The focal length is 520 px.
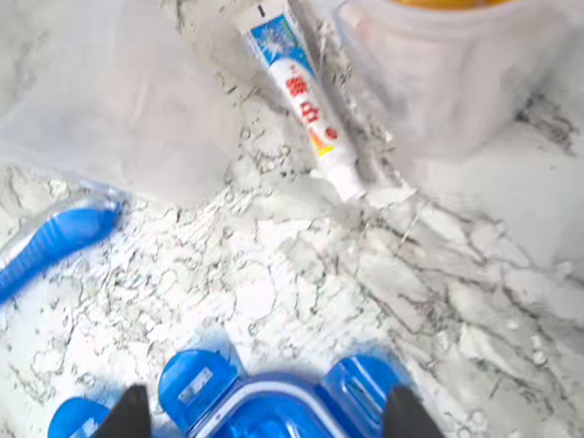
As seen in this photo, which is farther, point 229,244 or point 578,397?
point 229,244

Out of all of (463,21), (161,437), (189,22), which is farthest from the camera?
(189,22)

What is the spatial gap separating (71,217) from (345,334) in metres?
0.14

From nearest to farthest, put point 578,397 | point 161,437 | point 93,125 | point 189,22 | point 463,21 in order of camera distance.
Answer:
point 463,21
point 93,125
point 578,397
point 161,437
point 189,22

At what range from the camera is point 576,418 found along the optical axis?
216mm

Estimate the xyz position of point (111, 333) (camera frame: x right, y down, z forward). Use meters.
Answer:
(-0.089, 0.050, 0.265)

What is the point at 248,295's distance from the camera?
25.1cm

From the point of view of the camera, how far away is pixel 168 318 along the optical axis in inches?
10.18

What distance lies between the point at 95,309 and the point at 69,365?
0.088ft

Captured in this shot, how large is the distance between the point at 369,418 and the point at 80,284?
0.499 ft

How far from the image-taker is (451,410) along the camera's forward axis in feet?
0.74

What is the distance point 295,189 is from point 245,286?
0.157 feet

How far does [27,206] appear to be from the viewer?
0.29 meters

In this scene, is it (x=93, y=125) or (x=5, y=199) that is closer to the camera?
(x=93, y=125)

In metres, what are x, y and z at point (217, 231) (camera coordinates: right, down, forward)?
(-0.038, 0.004, 0.259)

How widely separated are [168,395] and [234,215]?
0.08m

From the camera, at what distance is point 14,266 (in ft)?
0.87

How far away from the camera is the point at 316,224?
24.9cm

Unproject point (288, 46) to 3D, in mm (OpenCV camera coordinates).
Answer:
(-3, -78, 243)

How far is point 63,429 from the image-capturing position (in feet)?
0.82

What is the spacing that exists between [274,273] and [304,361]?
37mm

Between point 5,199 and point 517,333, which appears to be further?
point 5,199

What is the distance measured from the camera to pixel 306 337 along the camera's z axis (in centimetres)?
24.3
